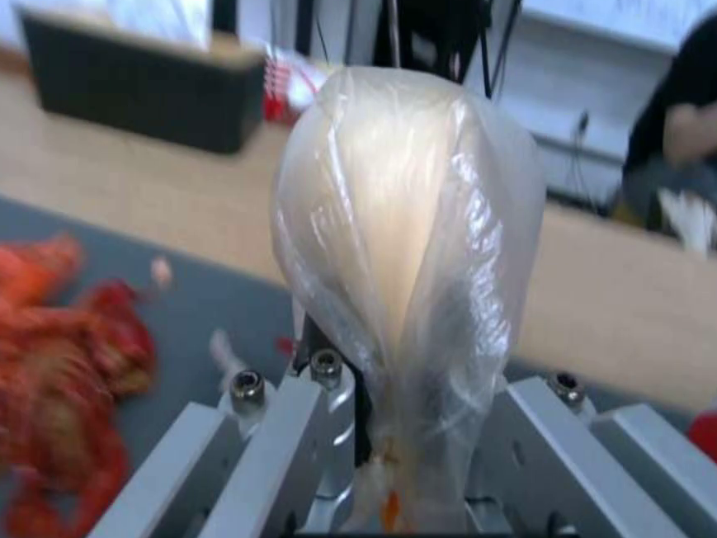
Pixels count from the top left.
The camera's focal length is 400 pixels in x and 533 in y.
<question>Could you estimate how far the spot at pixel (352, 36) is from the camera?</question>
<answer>The spot at pixel (352, 36) sits about 148.2 cm away.</answer>
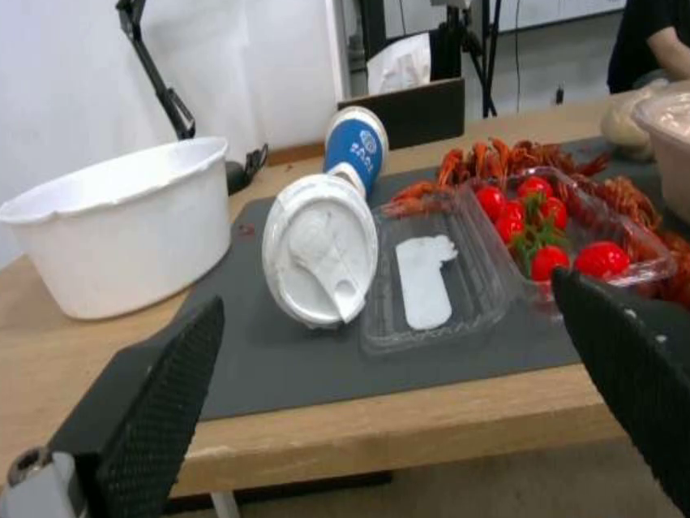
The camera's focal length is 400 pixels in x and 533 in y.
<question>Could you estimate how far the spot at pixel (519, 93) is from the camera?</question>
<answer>The spot at pixel (519, 93) sits about 275.9 cm away.</answer>
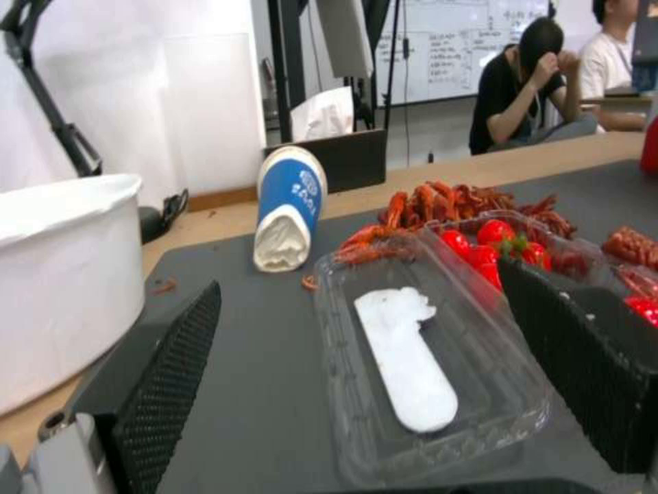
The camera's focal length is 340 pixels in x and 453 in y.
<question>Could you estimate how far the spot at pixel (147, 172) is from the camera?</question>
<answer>The spot at pixel (147, 172) sits about 65.1 cm away.</answer>
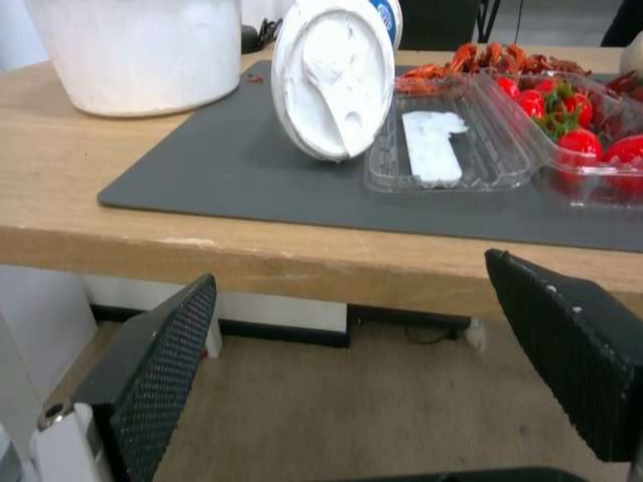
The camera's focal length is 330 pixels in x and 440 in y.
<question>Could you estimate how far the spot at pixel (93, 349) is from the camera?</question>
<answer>The spot at pixel (93, 349) sits about 108.6 cm away.</answer>
